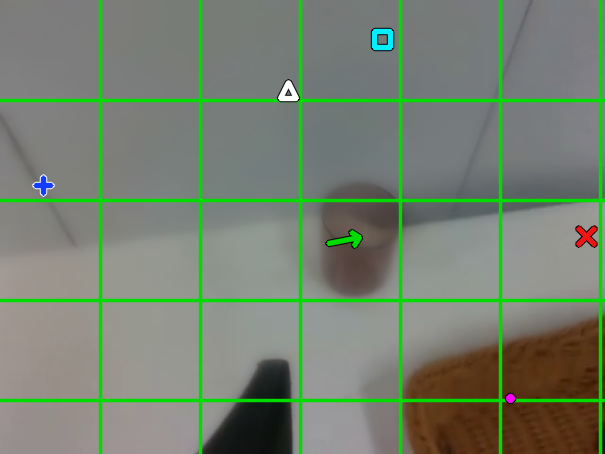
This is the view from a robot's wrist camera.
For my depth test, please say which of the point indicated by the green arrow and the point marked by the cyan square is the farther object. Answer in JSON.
{"value": "point indicated by the green arrow"}
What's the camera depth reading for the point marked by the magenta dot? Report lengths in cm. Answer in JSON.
{"value_cm": 49.0}
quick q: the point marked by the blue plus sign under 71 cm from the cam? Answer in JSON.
{"value": true}
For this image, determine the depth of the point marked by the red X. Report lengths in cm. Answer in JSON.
{"value_cm": 59.7}
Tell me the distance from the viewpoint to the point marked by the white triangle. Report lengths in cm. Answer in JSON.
{"value_cm": 47.6}
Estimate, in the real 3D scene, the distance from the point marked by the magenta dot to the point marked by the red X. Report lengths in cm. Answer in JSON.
{"value_cm": 20.8}
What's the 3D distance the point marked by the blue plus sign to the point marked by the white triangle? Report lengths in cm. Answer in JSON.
{"value_cm": 23.0}
